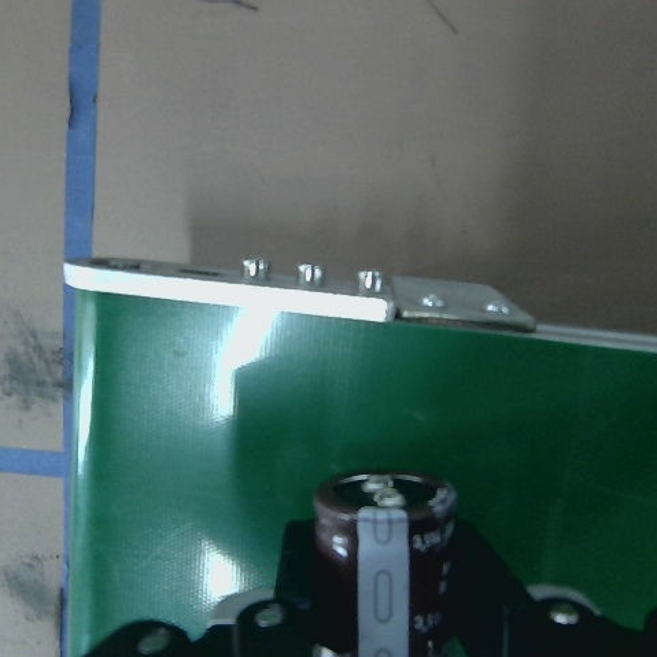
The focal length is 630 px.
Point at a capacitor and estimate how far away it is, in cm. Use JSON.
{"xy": [384, 524], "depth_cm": 12.6}
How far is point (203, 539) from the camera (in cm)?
16.6
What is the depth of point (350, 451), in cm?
15.9
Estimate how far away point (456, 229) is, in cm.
21.3
